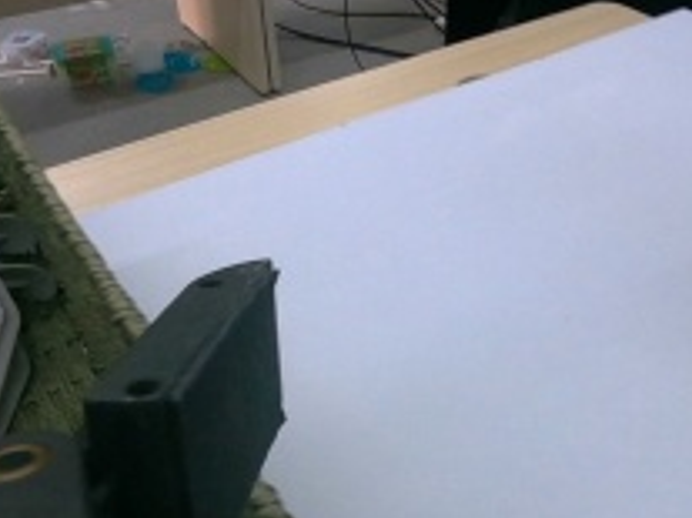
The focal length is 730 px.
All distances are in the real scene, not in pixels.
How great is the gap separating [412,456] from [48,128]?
68.05 inches

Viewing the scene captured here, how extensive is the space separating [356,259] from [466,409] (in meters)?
0.12

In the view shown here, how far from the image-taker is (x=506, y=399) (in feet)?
1.10

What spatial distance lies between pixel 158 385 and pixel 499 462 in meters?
0.26

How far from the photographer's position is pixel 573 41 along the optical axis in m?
0.66

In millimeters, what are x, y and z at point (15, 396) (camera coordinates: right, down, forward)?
(-144, 61, 343)

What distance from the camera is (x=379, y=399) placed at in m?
0.34

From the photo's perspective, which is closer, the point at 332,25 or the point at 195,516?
the point at 195,516

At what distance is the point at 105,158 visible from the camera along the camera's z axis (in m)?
0.55

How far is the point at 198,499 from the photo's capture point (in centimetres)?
7.5

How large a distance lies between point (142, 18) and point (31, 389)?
2144 mm

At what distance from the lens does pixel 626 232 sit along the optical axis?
1.381 feet

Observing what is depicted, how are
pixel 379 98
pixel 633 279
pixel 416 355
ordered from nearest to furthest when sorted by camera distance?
pixel 416 355
pixel 633 279
pixel 379 98

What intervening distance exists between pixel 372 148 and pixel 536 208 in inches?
4.87

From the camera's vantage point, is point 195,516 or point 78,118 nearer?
point 195,516

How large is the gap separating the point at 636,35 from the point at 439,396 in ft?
1.48

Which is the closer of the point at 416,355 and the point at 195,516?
the point at 195,516

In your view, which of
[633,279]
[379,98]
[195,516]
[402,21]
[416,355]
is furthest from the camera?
[402,21]

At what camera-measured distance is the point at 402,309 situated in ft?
1.26

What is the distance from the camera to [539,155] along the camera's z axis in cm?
48.8

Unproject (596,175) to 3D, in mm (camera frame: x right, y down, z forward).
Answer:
(168, -56, 468)

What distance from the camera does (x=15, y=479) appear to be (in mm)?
67

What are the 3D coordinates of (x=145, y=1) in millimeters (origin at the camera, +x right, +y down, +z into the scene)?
(-621, -813, 2387)
